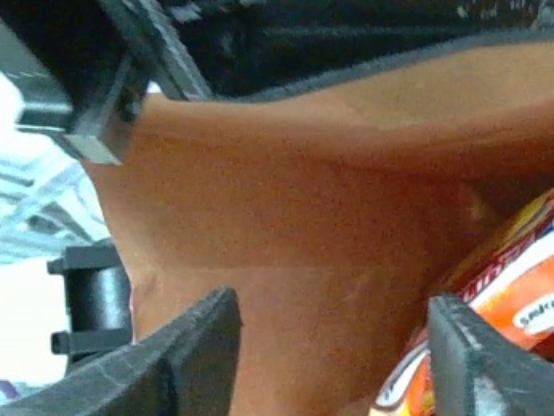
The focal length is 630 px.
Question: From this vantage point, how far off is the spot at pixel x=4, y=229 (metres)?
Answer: Looks like 0.846 m.

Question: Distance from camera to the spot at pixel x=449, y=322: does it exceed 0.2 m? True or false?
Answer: False

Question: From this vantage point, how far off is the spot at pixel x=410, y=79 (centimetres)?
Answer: Depth: 14.3 cm.

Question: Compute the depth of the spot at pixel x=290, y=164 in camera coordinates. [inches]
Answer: Approximately 8.0 in.

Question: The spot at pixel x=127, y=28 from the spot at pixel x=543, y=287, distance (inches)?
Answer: Somewhere around 4.8 in.

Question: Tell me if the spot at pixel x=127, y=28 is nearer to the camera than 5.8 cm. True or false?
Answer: False

